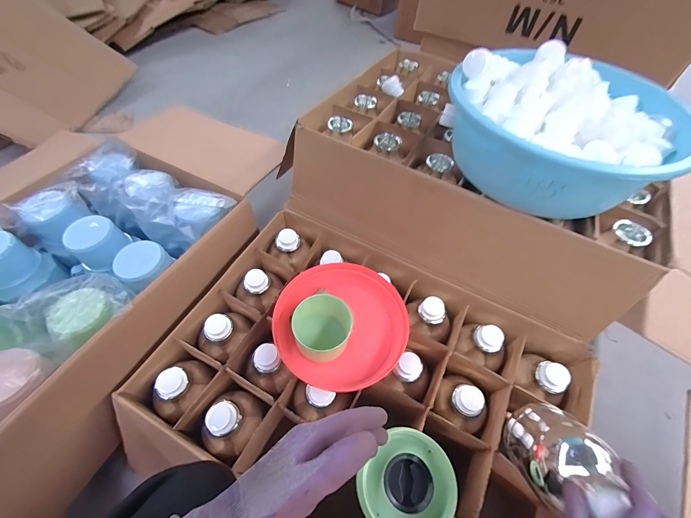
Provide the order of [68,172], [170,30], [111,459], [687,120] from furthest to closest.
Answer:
[170,30] → [68,172] → [111,459] → [687,120]

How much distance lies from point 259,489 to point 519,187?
19.43 inches

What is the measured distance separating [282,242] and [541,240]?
50.9cm

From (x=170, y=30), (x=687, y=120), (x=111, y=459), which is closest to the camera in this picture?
(x=687, y=120)

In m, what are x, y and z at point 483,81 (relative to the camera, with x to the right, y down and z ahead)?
(0.233, -0.299, 0.536)

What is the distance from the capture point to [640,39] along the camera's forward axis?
0.738 meters

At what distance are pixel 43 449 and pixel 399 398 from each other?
547 millimetres

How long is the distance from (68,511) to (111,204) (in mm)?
594

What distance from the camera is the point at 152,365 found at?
555 millimetres

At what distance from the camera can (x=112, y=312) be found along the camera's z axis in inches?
20.87

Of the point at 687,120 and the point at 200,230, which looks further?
the point at 200,230

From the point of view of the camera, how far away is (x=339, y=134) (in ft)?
2.190

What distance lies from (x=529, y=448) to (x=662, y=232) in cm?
42.7

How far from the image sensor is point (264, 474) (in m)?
0.233

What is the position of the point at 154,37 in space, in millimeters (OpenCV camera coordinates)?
(-928, -1079, 1551)

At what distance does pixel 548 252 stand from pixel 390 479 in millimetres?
470

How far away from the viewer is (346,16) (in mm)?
1943

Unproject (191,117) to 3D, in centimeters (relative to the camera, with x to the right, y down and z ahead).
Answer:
(-39.1, -36.1, 81.2)

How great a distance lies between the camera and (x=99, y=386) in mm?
523

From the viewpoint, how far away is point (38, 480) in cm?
47.9

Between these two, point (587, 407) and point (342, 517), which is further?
point (342, 517)

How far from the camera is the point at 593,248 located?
542 mm

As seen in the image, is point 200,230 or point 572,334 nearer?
point 572,334
